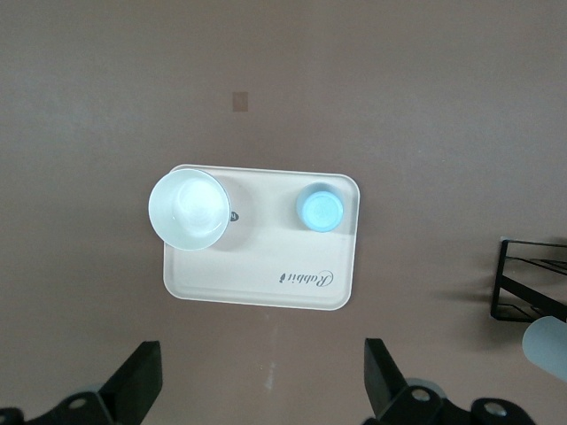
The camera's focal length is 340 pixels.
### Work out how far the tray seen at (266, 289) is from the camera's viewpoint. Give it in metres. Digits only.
0.562

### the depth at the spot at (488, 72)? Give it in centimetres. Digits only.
50.9

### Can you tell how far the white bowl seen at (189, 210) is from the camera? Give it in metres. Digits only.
0.529

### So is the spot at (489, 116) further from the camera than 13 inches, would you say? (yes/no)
yes

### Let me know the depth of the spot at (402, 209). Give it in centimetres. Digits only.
53.9

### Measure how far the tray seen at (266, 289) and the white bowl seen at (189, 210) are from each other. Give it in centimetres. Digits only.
17.7

